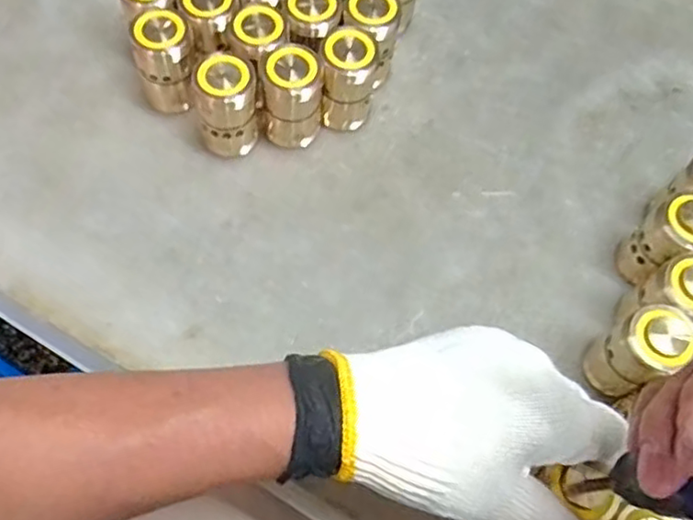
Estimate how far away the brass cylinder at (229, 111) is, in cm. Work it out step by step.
Opposite edges: (221, 51), (225, 157)
Physical span ≈ 6.8 cm
Apparent span = √((225 - 221)² + (157 - 51)²) = 106 px
Focal length ≈ 650 px
Distance = focal length × physical span / apparent span = 650 × 6.8 / 106 = 41.7 cm
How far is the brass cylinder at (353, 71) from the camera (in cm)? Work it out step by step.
Opposite edges: (349, 25), (349, 131)
Physical span ≈ 7.0 cm
Apparent span = 131 - 25 = 106 px
Distance = focal length × physical span / apparent span = 650 × 7.0 / 106 = 42.9 cm
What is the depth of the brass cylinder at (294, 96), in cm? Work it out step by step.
Opposite edges: (286, 43), (297, 148)
Physical span ≈ 6.9 cm
Apparent span = √((297 - 286)² + (148 - 43)²) = 106 px
Distance = focal length × physical span / apparent span = 650 × 6.9 / 106 = 42.3 cm
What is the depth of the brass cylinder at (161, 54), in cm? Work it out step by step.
Opposite edges: (157, 8), (169, 113)
Physical span ≈ 7.0 cm
Apparent span = √((169 - 157)² + (113 - 8)²) = 106 px
Distance = focal length × physical span / apparent span = 650 × 7.0 / 106 = 42.9 cm
